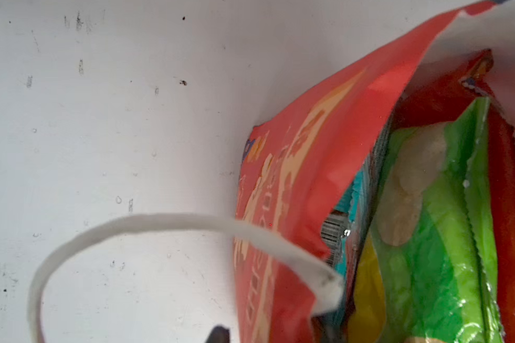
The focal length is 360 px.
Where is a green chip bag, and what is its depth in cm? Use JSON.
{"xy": [424, 333], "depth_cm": 15.8}
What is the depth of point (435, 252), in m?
0.158
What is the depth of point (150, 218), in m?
0.301
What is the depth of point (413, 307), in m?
0.164
